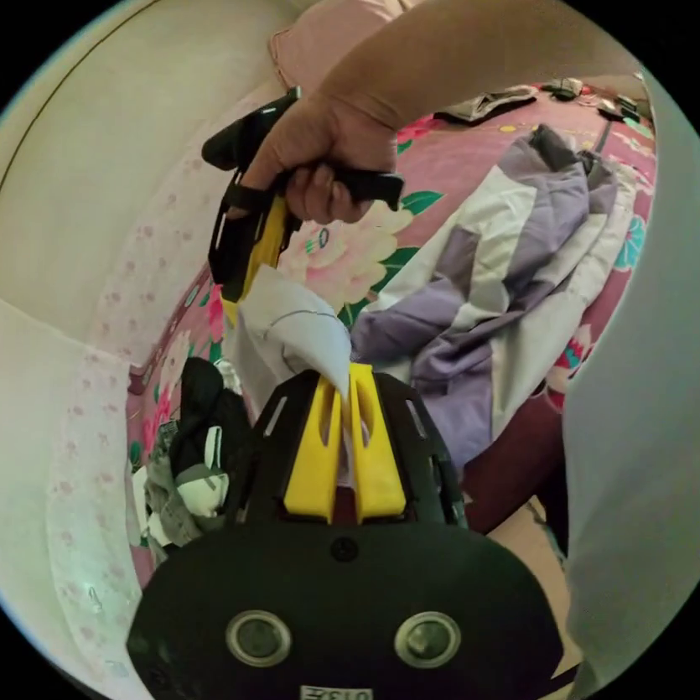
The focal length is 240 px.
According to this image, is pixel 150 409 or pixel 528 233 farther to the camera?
pixel 150 409

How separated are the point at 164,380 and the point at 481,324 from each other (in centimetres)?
158.9

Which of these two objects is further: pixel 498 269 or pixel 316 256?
pixel 316 256

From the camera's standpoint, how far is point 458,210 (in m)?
0.384

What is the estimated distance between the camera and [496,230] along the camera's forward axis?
11.60 inches

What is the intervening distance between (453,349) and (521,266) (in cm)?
14.9

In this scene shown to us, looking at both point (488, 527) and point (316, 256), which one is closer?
point (488, 527)

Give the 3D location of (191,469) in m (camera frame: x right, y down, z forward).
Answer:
(-0.390, 0.286, 0.451)

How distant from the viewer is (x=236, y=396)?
587mm

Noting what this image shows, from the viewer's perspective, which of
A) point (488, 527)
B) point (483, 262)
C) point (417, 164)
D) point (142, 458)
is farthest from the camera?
point (142, 458)

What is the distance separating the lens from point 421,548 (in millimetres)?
42

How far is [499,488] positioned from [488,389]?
132 millimetres

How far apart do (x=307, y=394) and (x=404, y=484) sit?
0.176ft

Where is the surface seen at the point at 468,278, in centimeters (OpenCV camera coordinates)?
(17.6, -10.9, 32.2)

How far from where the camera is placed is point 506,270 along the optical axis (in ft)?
0.860

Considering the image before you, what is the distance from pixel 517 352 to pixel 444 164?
1.966ft

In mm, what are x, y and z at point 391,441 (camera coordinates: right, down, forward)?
(15, 32, 78)

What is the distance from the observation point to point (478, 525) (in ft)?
0.755

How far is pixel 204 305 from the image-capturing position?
117.5 centimetres

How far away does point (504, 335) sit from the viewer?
0.278 metres

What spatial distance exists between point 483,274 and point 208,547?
14.52 inches

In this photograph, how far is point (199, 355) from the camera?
0.916 meters

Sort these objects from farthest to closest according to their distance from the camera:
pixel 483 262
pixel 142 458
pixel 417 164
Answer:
1. pixel 142 458
2. pixel 417 164
3. pixel 483 262
